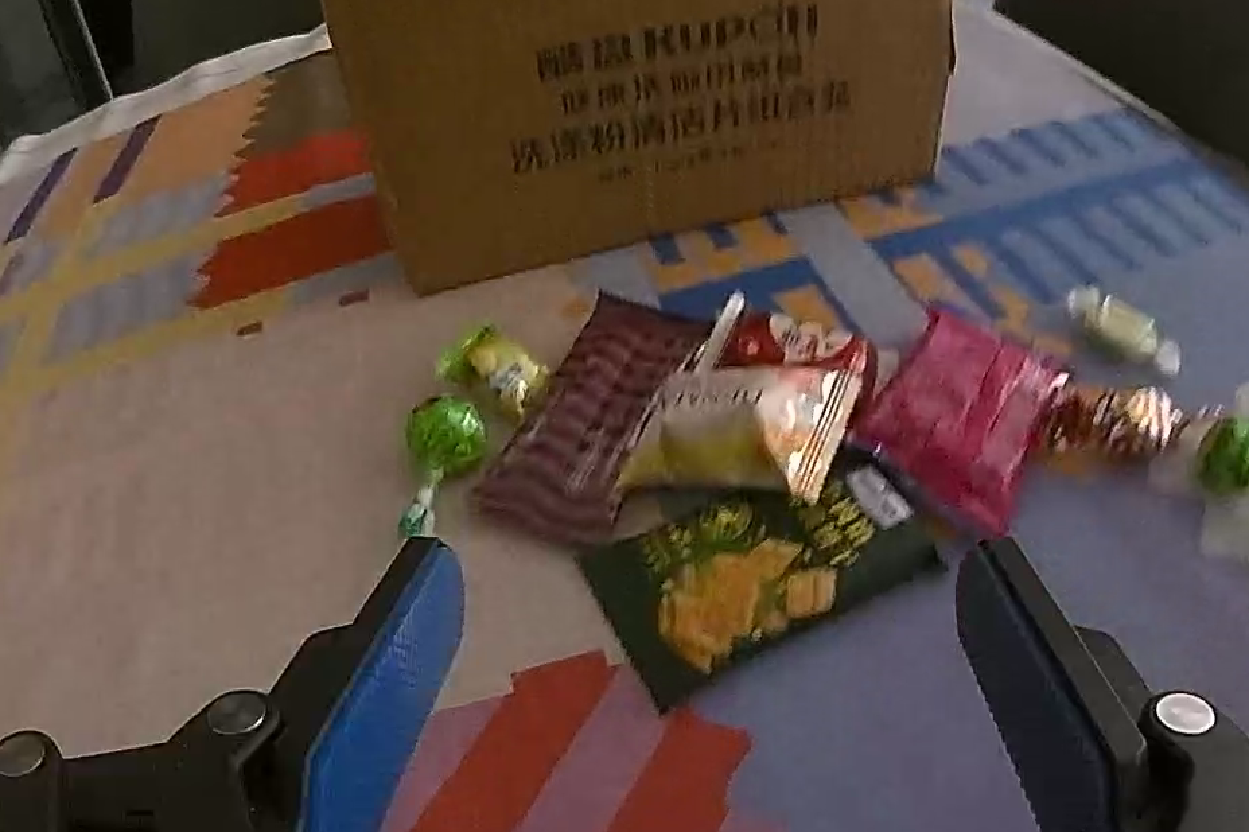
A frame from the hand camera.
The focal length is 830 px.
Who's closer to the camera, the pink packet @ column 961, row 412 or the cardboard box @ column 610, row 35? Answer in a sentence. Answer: Comparing how far the pink packet @ column 961, row 412 and the cardboard box @ column 610, row 35 are from the camera, the nearer is the pink packet.
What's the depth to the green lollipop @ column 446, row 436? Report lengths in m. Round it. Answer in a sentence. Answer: The green lollipop @ column 446, row 436 lies at roughly 0.24 meters from the camera.
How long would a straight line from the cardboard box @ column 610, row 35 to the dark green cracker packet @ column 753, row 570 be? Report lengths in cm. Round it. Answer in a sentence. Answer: The distance of the cardboard box @ column 610, row 35 from the dark green cracker packet @ column 753, row 570 is about 18 centimeters.
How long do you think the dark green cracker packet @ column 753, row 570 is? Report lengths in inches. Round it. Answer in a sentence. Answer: The longest side of the dark green cracker packet @ column 753, row 570 is approximately 3 inches.
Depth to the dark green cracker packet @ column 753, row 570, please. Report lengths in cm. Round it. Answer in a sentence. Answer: Seen from the camera, the dark green cracker packet @ column 753, row 570 lies at a depth of 21 centimeters.
